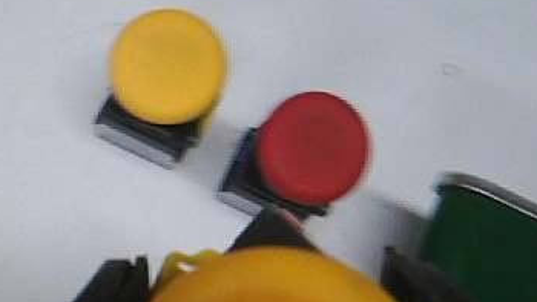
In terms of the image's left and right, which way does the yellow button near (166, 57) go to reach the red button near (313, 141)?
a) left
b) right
b
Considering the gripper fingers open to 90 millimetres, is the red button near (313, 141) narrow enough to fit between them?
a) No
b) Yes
b
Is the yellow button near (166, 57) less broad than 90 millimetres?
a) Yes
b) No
a
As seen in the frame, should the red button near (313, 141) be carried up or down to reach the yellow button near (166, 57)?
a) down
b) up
b
